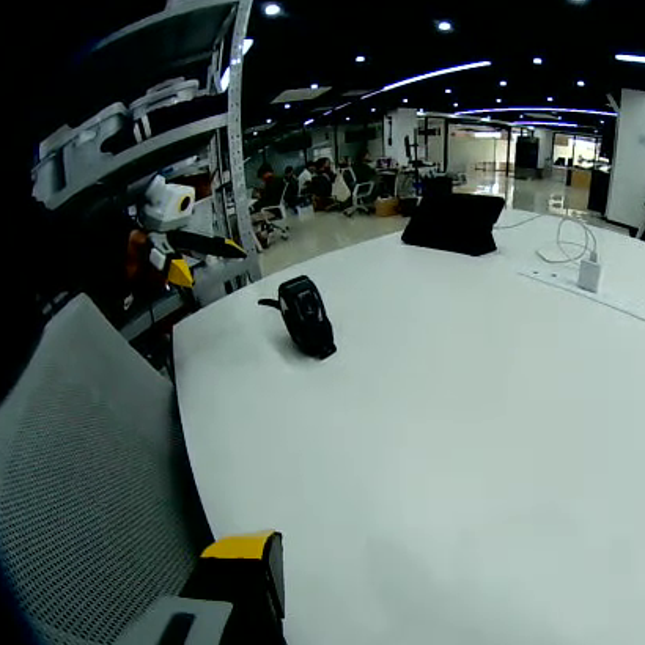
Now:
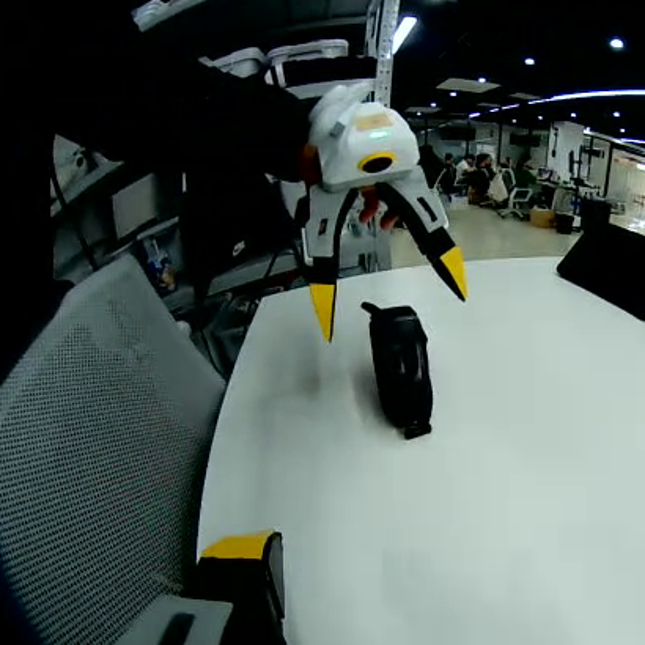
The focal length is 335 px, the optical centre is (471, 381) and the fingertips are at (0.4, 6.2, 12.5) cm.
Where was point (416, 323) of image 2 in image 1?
[310, 283]
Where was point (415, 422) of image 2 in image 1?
[326, 356]
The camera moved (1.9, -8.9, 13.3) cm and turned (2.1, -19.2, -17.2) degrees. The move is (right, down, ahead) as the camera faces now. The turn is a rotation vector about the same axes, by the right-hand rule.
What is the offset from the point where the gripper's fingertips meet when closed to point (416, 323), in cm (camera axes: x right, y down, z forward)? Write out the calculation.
In image 1: (310, 283)
Lens distortion: too large to triangulate
Estimated depth ≈ 26.6 cm
Right of the camera ≈ -4.5 cm
Down from the camera ≈ -4.8 cm
From the fingertips = (right, down, depth) - fingertips = (-4.5, -4.8, 26.6) - (0.4, 6.2, 12.5) = (-4.9, -11.0, 14.1) cm
Between the fingers? no
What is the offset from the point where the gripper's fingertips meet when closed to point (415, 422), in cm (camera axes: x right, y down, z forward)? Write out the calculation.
In image 1: (326, 356)
Lens distortion: too large to triangulate
Estimated depth ≈ 27.5 cm
Right of the camera = (x - centre x) · depth / focal length = (415 - 471) · 27.5 / 335 = -4.6 cm
Down from the camera = (y - centre y) · depth / focal length = (422 - 381) · 27.5 / 335 = 3.4 cm
From the fingertips = (right, down, depth) - fingertips = (-4.6, 3.4, 27.5) - (0.4, 6.2, 12.5) = (-5.0, -2.8, 15.0) cm
Between the fingers? no
